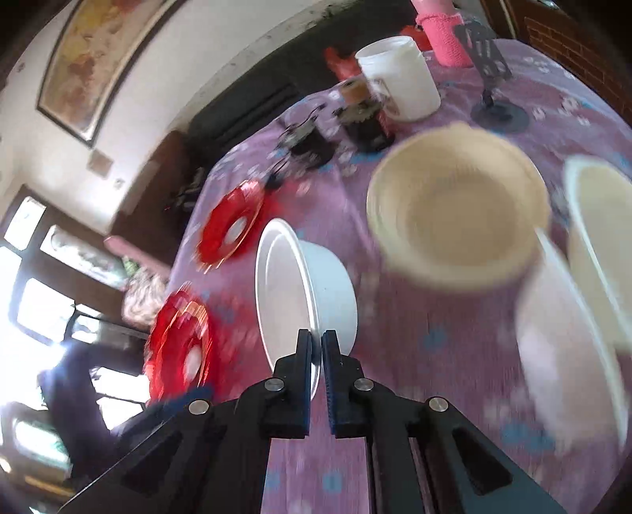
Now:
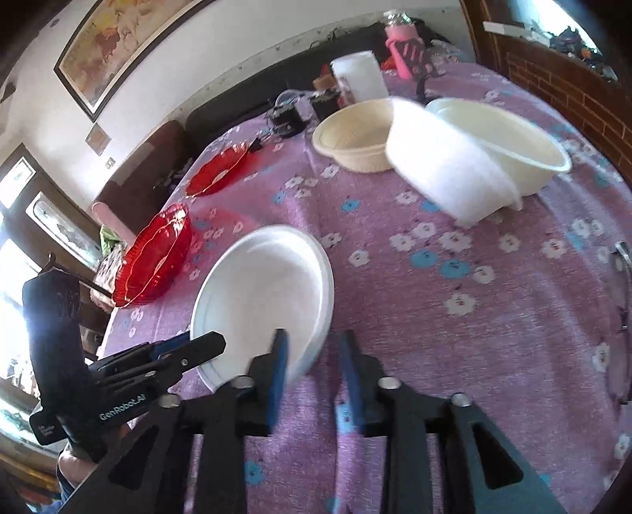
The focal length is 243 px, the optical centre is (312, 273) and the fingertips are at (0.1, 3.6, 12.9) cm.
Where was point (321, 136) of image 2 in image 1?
[377, 204]
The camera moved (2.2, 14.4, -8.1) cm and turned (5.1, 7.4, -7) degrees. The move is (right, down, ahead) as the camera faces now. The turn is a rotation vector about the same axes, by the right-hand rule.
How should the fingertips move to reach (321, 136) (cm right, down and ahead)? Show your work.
Same point in image 1: (377, 204)
Lens distortion: too large to triangulate
Depth ~ 27.4 cm
Right of the camera ~ 1.2 cm
Down from the camera ~ -17.3 cm
Offset = (right, down, depth) - fingertips = (1.2, -17.3, 27.4) - (0.1, 3.6, 12.9) = (1.1, -20.9, 14.5) cm
If I closed now, would that point be between the fingertips? no
